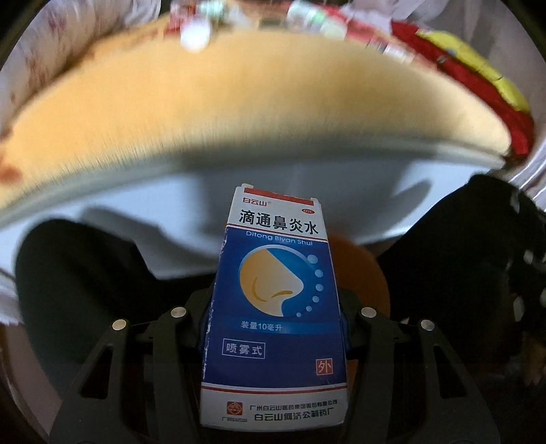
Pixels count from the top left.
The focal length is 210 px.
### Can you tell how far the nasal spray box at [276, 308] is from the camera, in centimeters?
It's about 7.9 cm away.

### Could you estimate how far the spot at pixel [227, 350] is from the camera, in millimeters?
Roughly 62 mm from the viewpoint.

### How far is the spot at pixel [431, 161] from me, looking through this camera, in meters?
The spot at pixel [431, 161] sits about 0.218 m away.

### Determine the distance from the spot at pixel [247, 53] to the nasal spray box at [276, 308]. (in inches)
About 6.2 in, straight-line.

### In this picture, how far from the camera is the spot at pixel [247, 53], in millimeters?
113 mm.

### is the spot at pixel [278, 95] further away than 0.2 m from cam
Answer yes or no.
no

